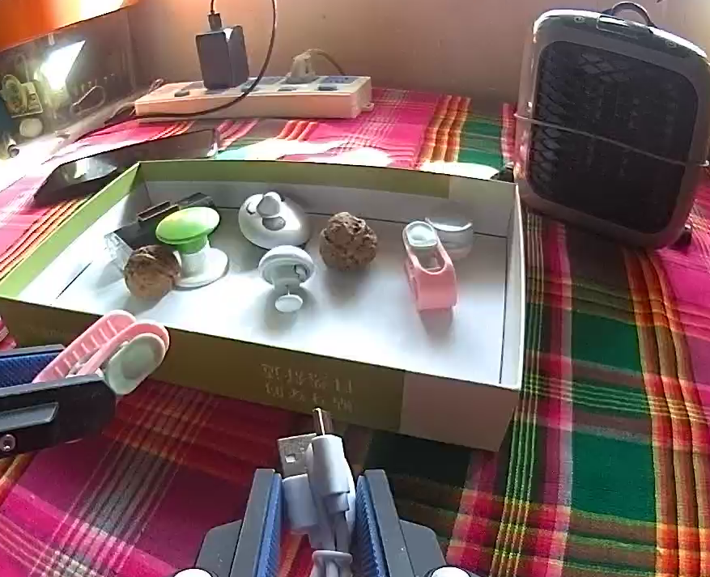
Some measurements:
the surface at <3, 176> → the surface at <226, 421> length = 0.460 m
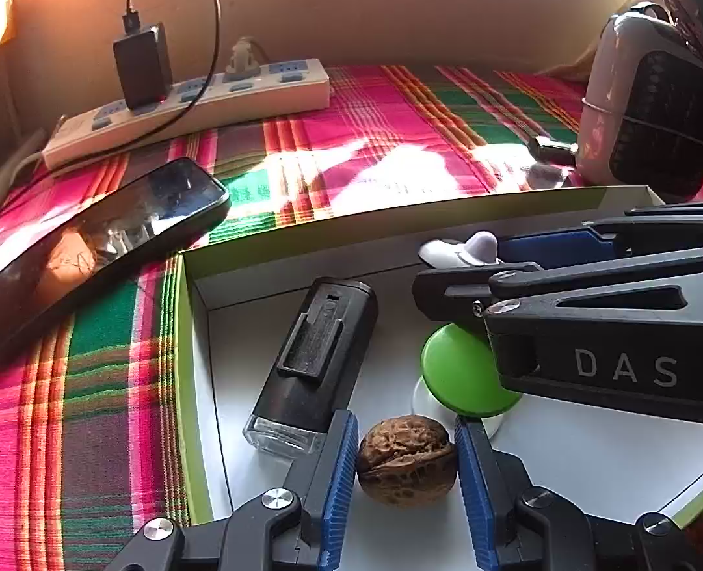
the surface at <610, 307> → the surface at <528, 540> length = 0.048 m
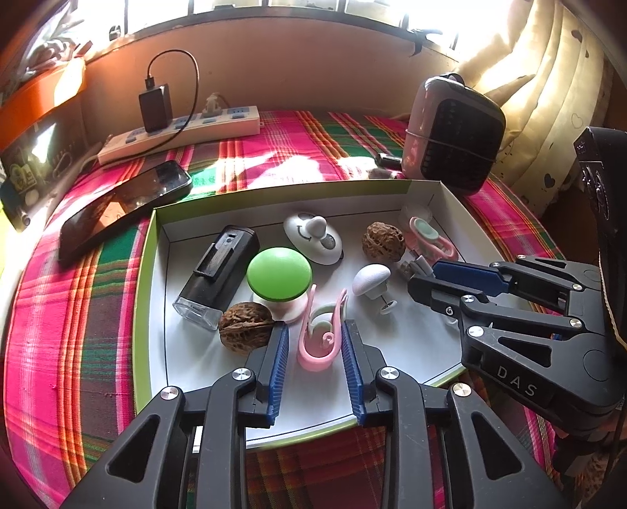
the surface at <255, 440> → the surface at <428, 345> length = 0.116 m
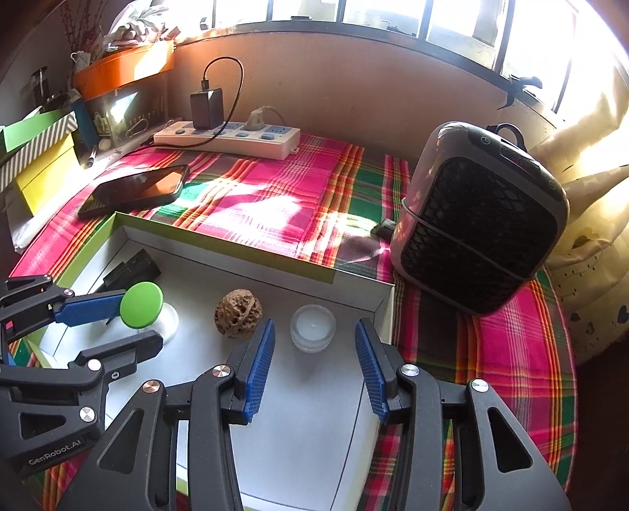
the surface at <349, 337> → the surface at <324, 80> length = 0.410 m
